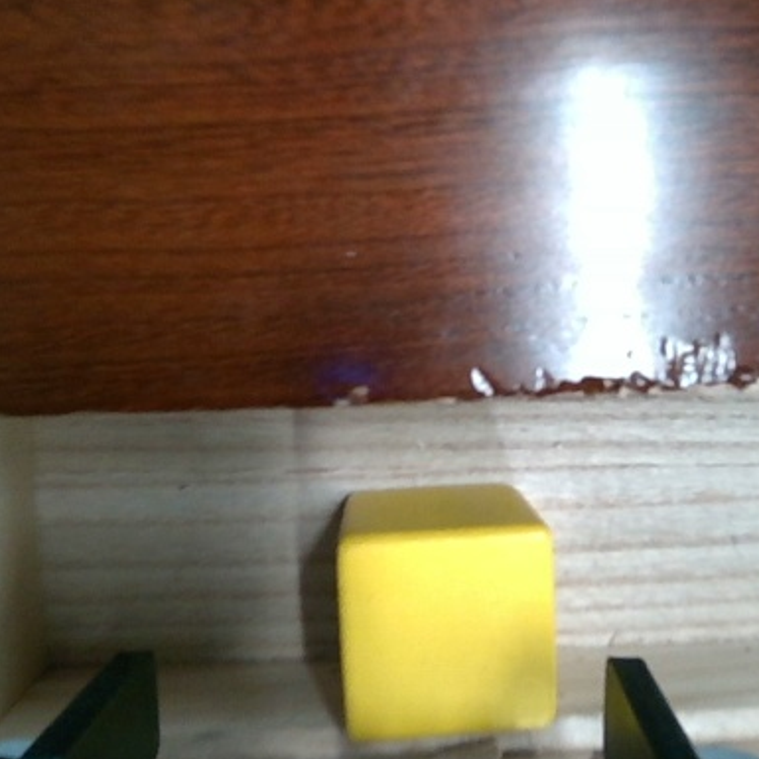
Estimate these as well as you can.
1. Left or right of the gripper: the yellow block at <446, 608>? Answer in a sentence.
With the gripper as reference, the yellow block at <446, 608> sits to the right.
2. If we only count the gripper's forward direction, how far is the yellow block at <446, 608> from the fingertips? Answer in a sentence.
The forward offset of the yellow block at <446, 608> from the gripper's fingertips along the gripper's pointing direction is 0.4 inches.
